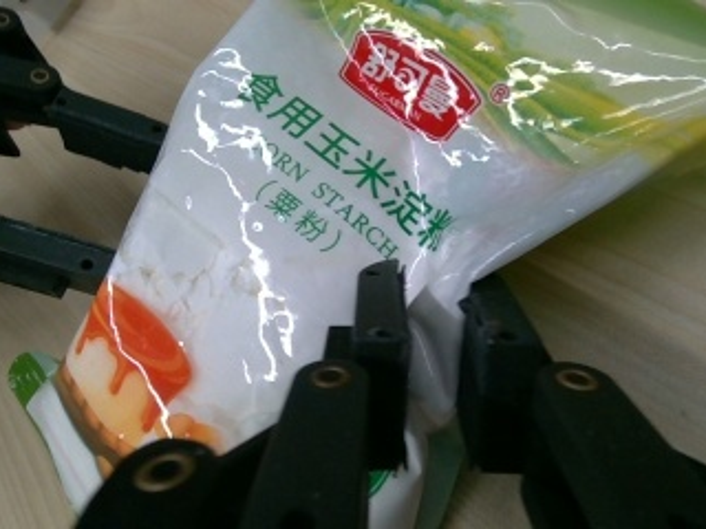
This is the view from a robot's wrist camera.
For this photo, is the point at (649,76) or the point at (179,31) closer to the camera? point at (649,76)
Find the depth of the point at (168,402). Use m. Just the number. 0.096
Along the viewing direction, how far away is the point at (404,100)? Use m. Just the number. 0.107
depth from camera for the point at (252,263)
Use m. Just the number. 0.096
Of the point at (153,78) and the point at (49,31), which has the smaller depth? point at (153,78)
